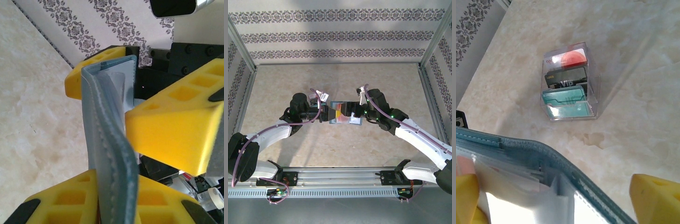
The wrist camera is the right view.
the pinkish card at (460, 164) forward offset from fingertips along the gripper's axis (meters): 0.009
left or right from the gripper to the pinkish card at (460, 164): left
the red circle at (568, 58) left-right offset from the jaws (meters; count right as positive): +0.027
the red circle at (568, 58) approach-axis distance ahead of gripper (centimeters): 27.9
